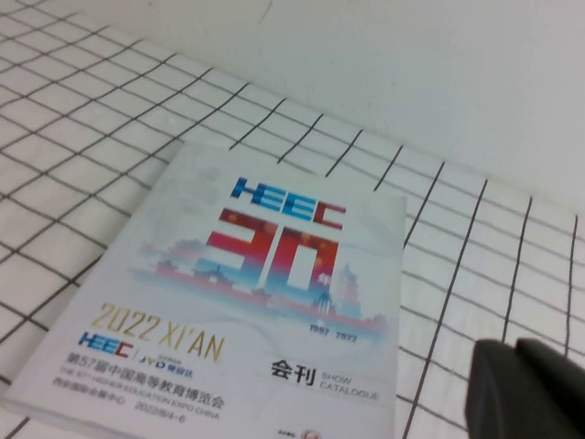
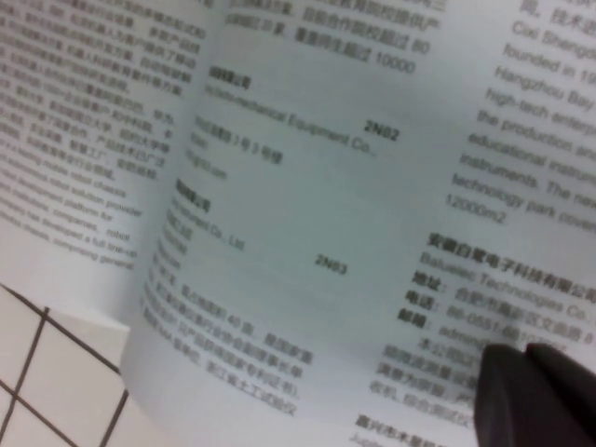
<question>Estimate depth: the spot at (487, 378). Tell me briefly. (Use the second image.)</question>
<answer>About 11.2 cm.</answer>
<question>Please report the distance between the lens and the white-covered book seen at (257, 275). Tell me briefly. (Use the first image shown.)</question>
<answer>It's roughly 41.8 cm from the lens.</answer>
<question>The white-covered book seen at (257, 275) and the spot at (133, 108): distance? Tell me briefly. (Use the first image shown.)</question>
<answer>approx 25.2 cm</answer>
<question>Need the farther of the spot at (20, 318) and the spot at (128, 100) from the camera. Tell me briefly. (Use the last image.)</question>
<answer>The spot at (20, 318), by depth.</answer>
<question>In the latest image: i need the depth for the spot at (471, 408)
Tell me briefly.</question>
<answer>Maybe 13.5 cm.</answer>
